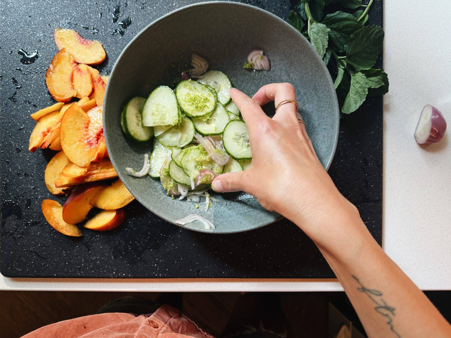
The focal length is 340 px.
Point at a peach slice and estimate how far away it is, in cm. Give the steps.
Location: (85, 175)
Endpoints: (55, 180), (113, 168)
Apparent size = √((113 - 55)² + (180 - 168)²) = 59 px
Physical size ≈ 6.2 cm
Distance = focal length · physical size / apparent size = 340 · 6.2 / 59 = 35.7 cm
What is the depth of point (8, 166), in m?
0.380
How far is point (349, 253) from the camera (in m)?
0.267
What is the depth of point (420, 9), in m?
0.384
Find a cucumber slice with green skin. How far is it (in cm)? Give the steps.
Location: (135, 121)
Endpoints: (130, 99), (139, 141)
Apparent size = √((139 - 130)² + (141 - 99)²) = 43 px
Physical size ≈ 4.4 cm
Distance = focal length · physical size / apparent size = 340 · 4.4 / 43 = 34.8 cm
